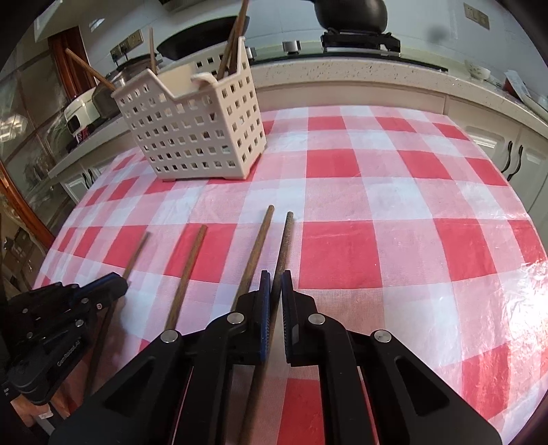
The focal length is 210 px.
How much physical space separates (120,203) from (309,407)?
344 millimetres

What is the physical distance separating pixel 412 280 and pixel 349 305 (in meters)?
0.048

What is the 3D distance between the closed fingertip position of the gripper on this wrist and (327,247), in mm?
47

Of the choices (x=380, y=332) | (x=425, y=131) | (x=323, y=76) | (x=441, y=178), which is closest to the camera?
(x=380, y=332)

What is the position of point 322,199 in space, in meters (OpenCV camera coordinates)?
(0.041, -0.023, 0.182)

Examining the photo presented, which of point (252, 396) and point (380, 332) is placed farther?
point (252, 396)

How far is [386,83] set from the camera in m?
0.269

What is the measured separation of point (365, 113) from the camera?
0.299 metres

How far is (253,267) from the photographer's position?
15.0 centimetres

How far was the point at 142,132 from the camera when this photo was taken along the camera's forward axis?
19.8 centimetres

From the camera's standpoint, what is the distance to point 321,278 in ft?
0.443

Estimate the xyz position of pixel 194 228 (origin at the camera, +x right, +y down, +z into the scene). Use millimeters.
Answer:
(-76, 2, 190)

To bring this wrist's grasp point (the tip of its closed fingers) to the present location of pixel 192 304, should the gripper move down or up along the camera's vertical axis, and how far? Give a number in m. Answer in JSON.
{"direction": "down", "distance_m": 0.020}

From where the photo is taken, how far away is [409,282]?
0.117 metres

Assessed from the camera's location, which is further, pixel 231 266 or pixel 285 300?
pixel 231 266

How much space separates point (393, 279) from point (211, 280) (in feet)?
0.424

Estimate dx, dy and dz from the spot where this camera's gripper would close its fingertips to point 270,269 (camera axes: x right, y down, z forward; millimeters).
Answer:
(-4, -6, 17)

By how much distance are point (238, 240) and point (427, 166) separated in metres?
0.218

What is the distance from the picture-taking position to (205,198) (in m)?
0.216

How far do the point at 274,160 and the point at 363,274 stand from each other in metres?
0.165

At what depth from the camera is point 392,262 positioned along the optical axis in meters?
0.130

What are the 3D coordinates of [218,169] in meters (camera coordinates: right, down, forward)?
(-0.062, -0.062, 0.219)

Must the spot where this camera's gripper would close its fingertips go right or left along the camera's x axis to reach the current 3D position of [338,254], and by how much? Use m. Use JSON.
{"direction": "right", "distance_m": 0.043}

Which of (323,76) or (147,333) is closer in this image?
(147,333)

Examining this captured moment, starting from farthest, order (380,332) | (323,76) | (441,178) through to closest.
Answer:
(323,76) > (441,178) > (380,332)

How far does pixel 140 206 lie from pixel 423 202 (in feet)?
1.063

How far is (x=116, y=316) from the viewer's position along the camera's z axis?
0.449 feet
